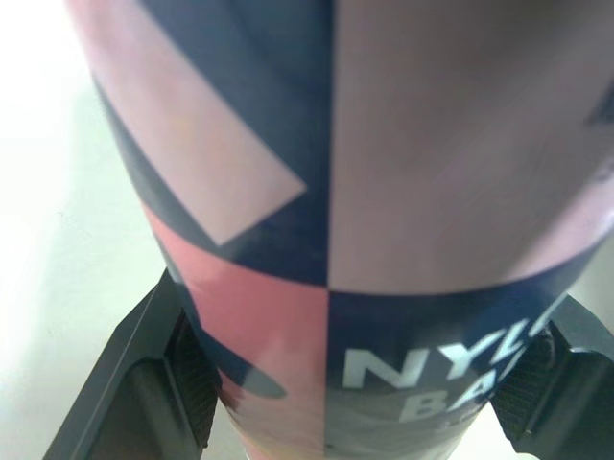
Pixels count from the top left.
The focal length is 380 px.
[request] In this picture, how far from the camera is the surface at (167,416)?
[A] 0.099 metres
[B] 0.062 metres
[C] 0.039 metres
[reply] B
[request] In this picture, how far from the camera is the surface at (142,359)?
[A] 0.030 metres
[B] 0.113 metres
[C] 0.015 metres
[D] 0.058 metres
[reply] D
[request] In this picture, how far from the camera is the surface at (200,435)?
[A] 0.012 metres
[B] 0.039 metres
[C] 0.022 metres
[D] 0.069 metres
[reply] D
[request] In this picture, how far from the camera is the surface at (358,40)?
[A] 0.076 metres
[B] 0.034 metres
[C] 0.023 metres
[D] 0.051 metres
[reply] B
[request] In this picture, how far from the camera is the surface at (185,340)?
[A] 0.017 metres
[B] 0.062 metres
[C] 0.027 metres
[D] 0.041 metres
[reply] B
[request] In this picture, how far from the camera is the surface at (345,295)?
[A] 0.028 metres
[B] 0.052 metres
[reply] B
